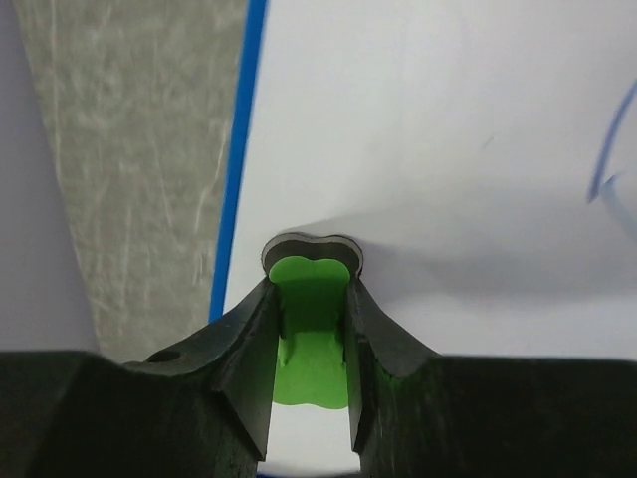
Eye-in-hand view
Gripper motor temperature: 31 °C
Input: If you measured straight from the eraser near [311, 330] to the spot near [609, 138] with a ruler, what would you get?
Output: Approx. 4.5in
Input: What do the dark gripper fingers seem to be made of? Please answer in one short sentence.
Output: They seem to be made of black plastic or rubber.
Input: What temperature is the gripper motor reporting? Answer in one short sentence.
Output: The gripper motor is reporting 31 °C.
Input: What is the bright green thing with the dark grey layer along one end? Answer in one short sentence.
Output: It looks like a whiteboard eraser.
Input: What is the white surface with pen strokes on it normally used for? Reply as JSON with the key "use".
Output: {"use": "writing and drawing with markers"}
